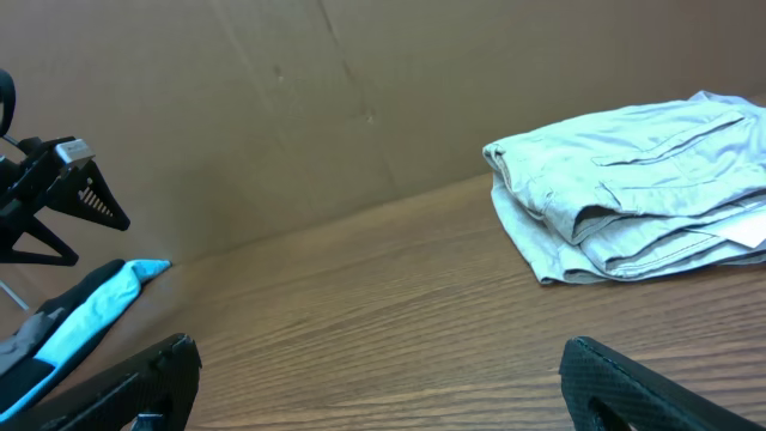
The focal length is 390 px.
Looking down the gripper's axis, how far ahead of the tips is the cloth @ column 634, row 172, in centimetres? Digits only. 29.4
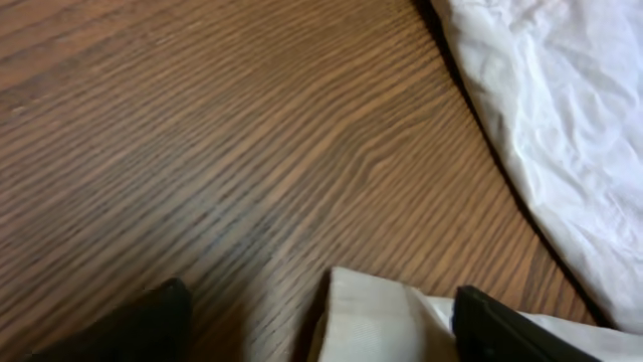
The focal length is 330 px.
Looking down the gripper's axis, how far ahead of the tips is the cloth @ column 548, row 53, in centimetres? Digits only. 12.9
